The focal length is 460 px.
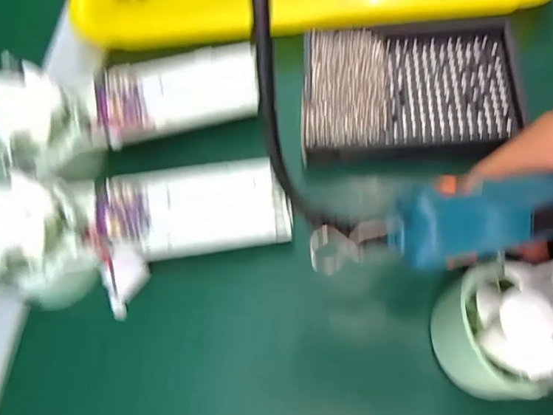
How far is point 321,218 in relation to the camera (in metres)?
0.187

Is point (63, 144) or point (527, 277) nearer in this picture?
point (527, 277)

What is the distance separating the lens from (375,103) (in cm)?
28.7

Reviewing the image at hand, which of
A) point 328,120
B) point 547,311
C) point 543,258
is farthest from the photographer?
point 328,120

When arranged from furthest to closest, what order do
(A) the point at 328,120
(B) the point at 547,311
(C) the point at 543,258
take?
(A) the point at 328,120
(C) the point at 543,258
(B) the point at 547,311

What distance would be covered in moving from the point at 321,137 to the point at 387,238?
4.52 inches

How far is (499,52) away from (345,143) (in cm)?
12.2

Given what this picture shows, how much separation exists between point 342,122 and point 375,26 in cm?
8.2

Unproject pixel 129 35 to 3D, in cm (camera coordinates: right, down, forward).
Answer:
(-9.4, -11.3, 32.4)

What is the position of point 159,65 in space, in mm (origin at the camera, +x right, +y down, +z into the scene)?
(-71, -88, 304)

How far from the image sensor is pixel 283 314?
0.520m

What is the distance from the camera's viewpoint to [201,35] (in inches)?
12.97

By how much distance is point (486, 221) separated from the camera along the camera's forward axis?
185 mm

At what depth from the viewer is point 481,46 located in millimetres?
293

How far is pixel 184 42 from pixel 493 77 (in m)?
0.209

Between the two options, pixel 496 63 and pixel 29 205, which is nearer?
pixel 29 205

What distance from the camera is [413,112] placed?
11.17 inches

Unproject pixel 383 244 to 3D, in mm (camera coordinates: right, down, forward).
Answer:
(44, 15, 181)

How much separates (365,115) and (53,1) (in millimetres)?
858

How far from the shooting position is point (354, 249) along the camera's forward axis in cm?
17.9

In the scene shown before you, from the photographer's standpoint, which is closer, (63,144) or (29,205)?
(29,205)

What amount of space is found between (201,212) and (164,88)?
0.311 ft

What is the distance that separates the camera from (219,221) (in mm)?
255
